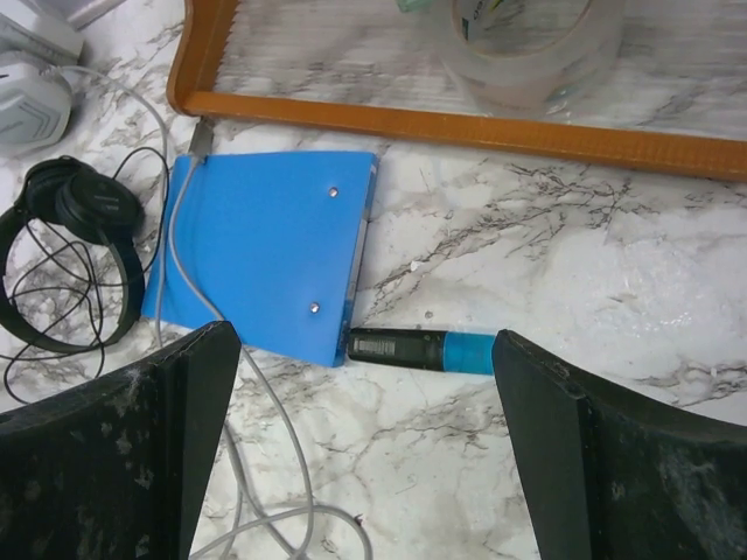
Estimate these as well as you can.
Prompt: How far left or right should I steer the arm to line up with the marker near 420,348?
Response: right by 1.4 inches

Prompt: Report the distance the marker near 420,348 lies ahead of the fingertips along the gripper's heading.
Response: 3.3 inches

